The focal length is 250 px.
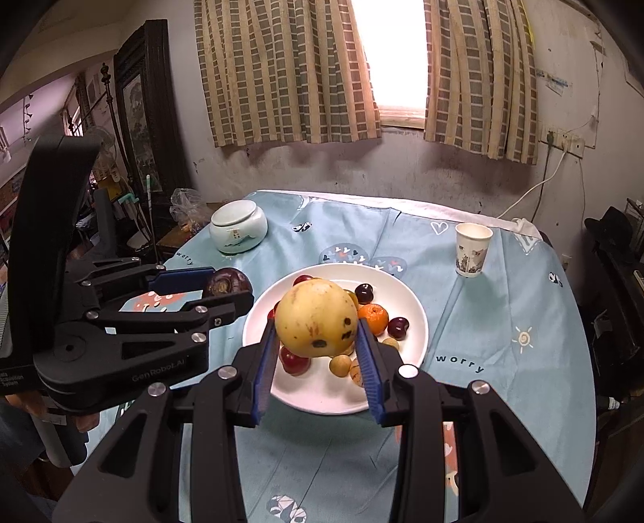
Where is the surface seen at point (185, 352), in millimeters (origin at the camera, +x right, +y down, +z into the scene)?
(-55, 37, 87)

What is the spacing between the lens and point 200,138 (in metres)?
1.29

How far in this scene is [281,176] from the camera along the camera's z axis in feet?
4.12

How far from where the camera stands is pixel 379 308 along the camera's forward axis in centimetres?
32.6

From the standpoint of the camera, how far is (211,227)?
519 mm

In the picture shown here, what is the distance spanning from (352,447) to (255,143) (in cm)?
133.7

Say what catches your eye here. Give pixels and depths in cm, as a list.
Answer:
- plate (414, 317): 32.7 cm
- large yellow fruit (317, 324): 10.0 cm
- purple fruit (227, 282): 17.3 cm

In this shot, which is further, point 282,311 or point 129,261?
point 129,261

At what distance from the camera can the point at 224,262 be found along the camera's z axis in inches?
20.33

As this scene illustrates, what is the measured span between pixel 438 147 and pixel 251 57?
95.0cm

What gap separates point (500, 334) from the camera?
0.29m

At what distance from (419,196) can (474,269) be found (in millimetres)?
752

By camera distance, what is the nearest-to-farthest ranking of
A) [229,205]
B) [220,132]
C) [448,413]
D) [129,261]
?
[448,413], [129,261], [229,205], [220,132]

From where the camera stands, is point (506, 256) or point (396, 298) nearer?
point (396, 298)

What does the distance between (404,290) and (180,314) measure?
1.060ft

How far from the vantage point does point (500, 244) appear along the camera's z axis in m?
0.43

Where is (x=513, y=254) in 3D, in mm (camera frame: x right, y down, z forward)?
(417, -18, 408)

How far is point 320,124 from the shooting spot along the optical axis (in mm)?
851
